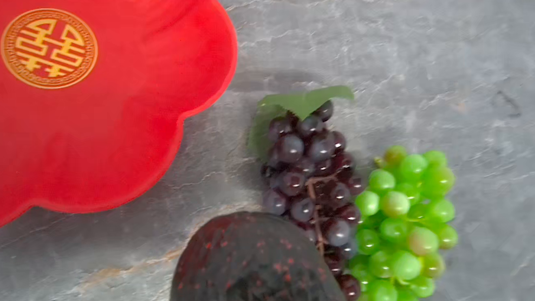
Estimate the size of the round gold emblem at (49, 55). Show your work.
Real span ≈ 6.0 cm
Edges: (49, 8), (49, 89)
Apparent span = 89 - 8 = 81 px
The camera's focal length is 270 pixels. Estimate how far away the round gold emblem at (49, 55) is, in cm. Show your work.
Depth = focal length * real span / apparent span = 270 * 6.0 / 81 = 20.0 cm
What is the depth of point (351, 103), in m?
0.266
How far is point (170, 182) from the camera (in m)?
0.208
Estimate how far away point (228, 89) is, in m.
0.233
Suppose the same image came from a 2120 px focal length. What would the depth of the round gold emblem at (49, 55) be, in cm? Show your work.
Depth = focal length * real span / apparent span = 2120 * 6.0 / 81 = 157.0 cm
